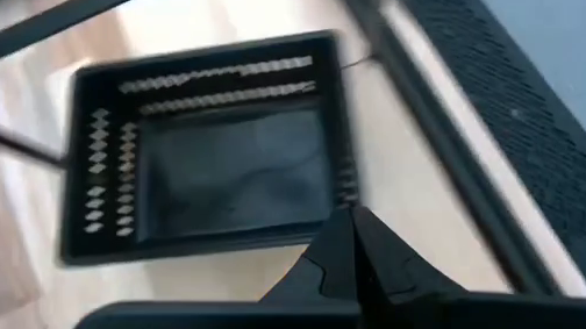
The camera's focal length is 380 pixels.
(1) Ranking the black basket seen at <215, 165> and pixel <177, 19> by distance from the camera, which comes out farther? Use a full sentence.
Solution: Looking at the black basket seen at <215, 165> and pixel <177, 19>, the one further back is pixel <177, 19>.
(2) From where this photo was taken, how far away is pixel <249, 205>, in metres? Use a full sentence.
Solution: The estimated depth of pixel <249, 205> from the camera is 0.252 metres.
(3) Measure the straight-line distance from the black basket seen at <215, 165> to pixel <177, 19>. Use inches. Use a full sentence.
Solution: The real-world distance between the black basket seen at <215, 165> and pixel <177, 19> is approximately 6.8 inches.
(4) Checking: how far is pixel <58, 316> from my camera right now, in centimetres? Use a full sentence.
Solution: Along the camera's viewing axis, pixel <58, 316> is 29.0 centimetres out.
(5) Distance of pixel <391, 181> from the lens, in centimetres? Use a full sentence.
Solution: In camera coordinates, pixel <391, 181> has a depth of 27.5 centimetres.
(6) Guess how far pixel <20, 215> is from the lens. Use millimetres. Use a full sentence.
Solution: The distance from the camera to pixel <20, 215> is 316 millimetres.
